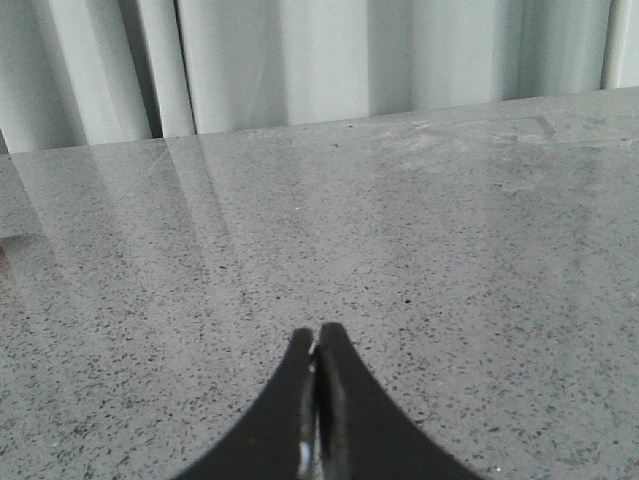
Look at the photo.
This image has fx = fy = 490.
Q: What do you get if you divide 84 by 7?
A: Dividing 84 by 7 gives 12.
Q: What's the camera depth reading for the pale curtain at pixel (329, 59)?
A: ~62.2 cm
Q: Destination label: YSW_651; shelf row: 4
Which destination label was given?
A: YSW_651
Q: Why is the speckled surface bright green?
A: The speckled surface is actually grey, not green.
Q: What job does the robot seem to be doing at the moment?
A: No clear task is visible
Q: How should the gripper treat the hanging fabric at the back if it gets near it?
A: Move slowly and avoid snagging it
Q: Please estimate how far the surface at (59, 335) lies from the pale curtain at pixel (329, 59).
A: ~46.8 cm
